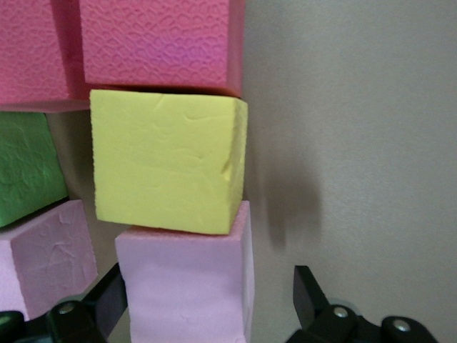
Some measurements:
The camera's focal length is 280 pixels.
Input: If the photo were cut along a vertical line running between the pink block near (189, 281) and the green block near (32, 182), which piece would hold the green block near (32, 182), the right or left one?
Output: left
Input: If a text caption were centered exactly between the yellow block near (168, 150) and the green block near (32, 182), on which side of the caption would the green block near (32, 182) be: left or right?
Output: left
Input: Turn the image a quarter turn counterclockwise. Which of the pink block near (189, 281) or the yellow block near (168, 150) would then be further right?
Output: the pink block
